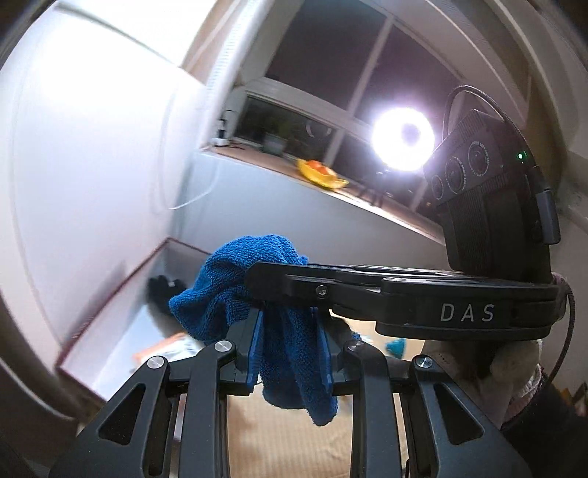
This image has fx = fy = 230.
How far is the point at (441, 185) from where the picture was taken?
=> 0.114m
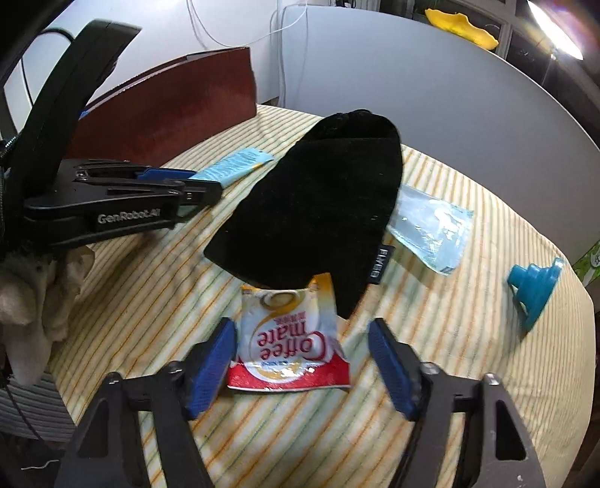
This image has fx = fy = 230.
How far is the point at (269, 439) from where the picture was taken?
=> 0.089m
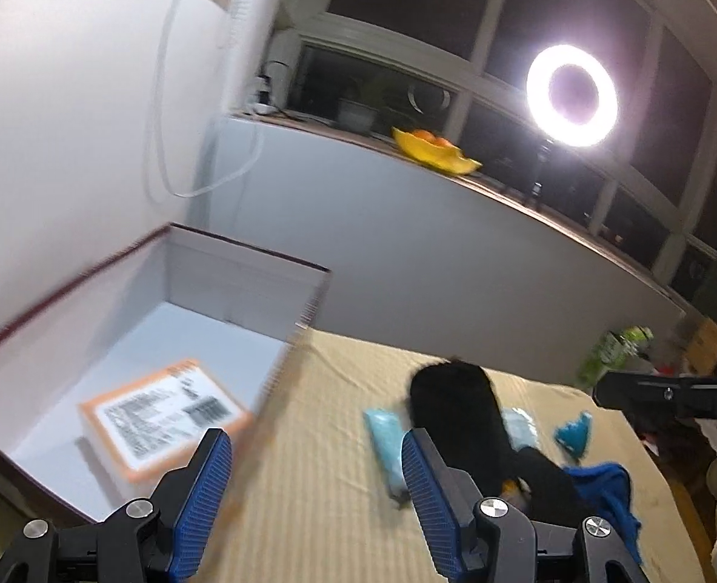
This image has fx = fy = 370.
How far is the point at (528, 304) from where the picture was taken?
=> 0.865m
